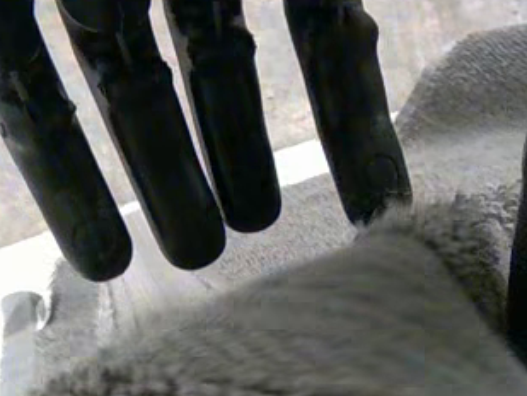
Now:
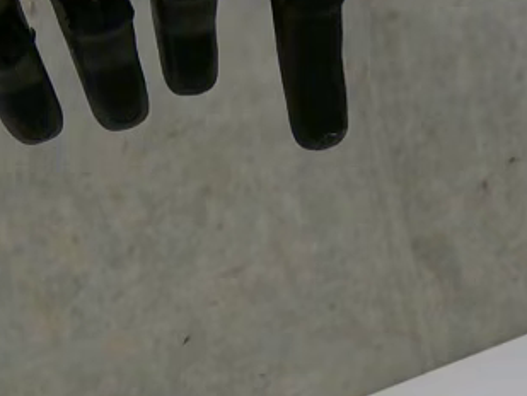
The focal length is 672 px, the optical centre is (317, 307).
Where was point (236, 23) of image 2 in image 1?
out of view
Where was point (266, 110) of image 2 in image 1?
out of view
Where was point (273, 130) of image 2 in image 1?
out of view
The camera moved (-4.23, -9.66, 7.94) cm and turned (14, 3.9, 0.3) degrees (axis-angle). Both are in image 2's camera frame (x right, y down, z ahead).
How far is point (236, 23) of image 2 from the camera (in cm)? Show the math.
Match in image 1: out of view, so can't triangulate
Depth by eye ≈ 54.5 cm
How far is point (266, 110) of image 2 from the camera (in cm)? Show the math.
Match in image 1: out of view, so can't triangulate
Depth by eye ≈ 55.9 cm
